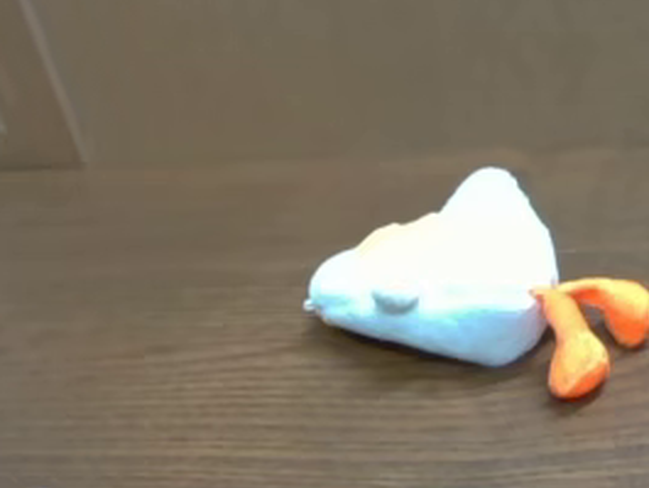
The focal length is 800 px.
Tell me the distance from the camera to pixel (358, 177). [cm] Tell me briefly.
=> Around 60.5 centimeters.
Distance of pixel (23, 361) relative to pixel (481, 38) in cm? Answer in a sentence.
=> I get 36.4 centimeters.
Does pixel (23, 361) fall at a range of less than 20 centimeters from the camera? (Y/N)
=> N
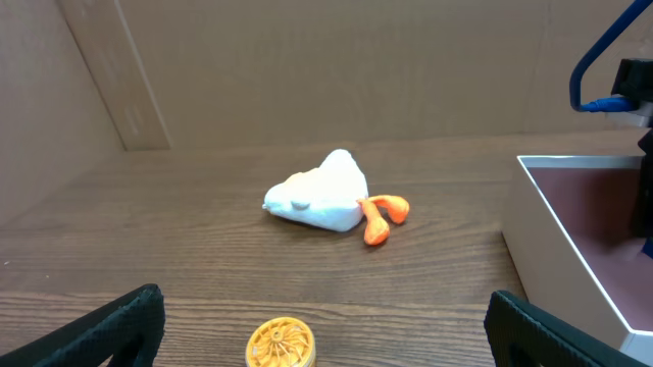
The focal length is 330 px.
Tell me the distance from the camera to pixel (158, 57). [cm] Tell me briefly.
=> Around 58.0 centimeters.
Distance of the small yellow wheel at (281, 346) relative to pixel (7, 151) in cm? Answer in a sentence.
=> I get 53.2 centimeters.
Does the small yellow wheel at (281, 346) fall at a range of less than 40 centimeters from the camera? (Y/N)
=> Y
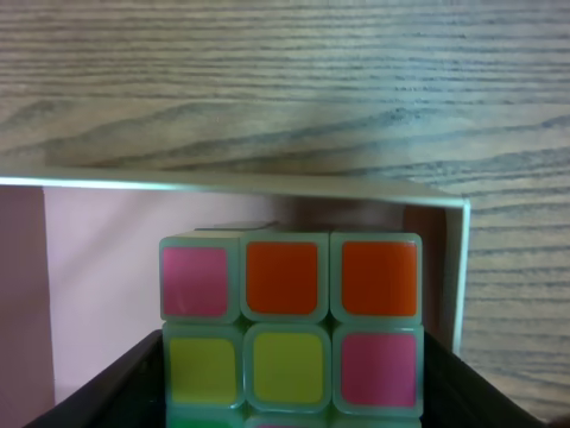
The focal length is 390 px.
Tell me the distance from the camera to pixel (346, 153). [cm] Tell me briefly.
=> Around 18.0 centimeters.
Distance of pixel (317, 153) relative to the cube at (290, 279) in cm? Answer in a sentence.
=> I get 11.1 centimeters.
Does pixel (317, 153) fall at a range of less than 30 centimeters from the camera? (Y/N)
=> Y
